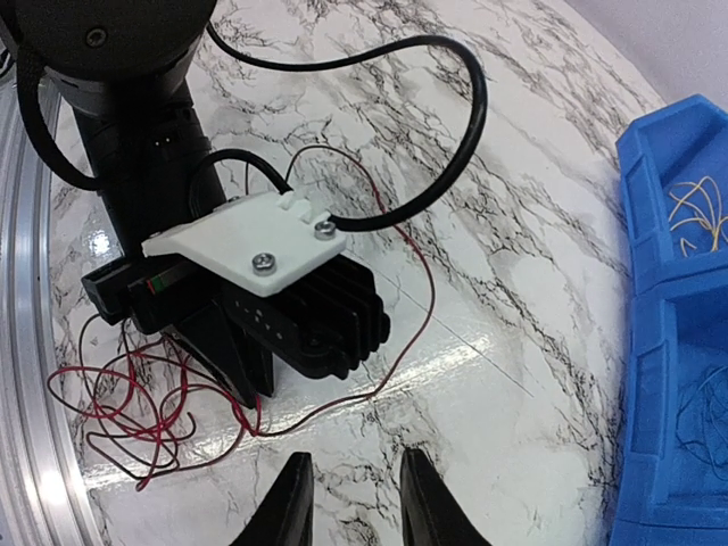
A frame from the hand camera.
Operator: Find the distance between pixel 557,455 and the camera. In mm, please. Digits only.
Robot: 212
Operator: Estimate depth: pixel 506,264. In mm, please. Digits only.
Robot: 263
Operator: From the camera's point of view, which is nearer: pixel 179,258 or pixel 15,323?
Robot: pixel 179,258
Operator: Pixel 58,385 to pixel 179,258, how far in mm? Digits only.
Robot: 169
Operator: From this vantage point, how far off is pixel 322,179 in mm? Digits only.
Robot: 280
